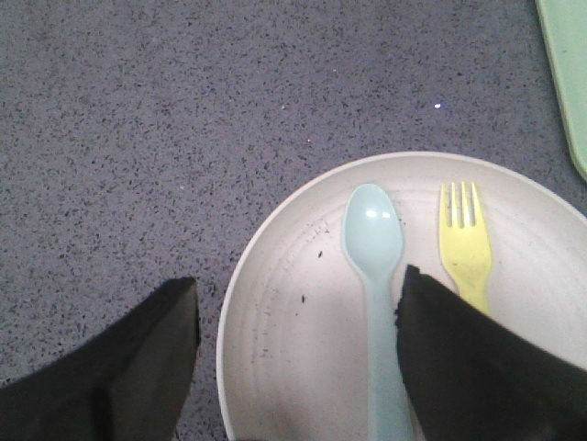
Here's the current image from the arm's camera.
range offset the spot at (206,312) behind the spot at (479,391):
17.1 cm.
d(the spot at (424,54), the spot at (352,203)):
13.1 cm.
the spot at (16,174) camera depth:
30.1 cm.
